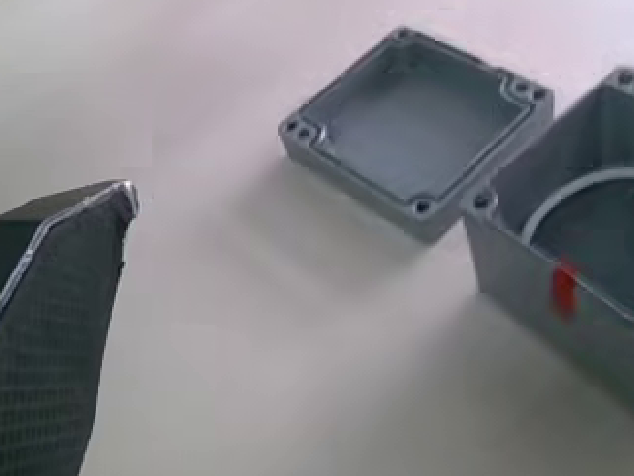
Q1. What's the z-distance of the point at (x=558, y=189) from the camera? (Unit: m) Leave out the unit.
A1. 0.219

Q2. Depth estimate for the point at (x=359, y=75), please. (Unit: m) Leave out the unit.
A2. 0.301

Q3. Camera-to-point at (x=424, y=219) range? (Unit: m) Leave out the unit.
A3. 0.254

